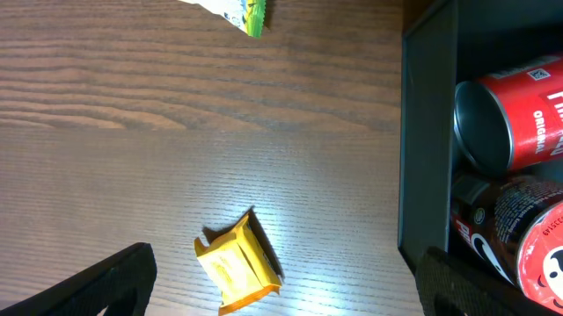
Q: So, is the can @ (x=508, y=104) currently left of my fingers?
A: no
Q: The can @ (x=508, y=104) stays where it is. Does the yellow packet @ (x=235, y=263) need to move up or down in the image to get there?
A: up
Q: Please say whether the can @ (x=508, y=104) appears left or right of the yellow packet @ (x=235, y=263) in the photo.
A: right
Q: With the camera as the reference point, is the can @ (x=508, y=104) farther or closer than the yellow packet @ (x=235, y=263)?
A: closer
